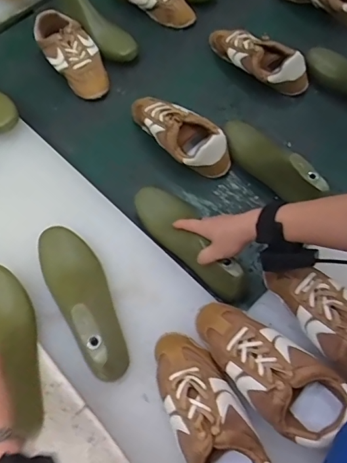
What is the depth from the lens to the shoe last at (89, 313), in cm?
58.9
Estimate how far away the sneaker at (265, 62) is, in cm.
86.5
